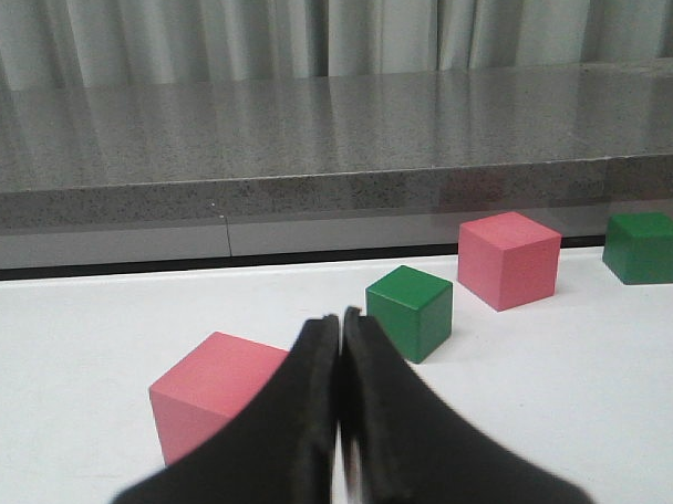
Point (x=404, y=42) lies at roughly 42.3in from the camera.
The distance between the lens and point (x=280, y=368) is 3.7in.
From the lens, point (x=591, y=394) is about 14.6in away.
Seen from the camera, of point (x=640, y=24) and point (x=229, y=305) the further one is point (x=640, y=24).
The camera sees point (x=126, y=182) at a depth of 20.6in.
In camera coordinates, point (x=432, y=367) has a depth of 16.0in.
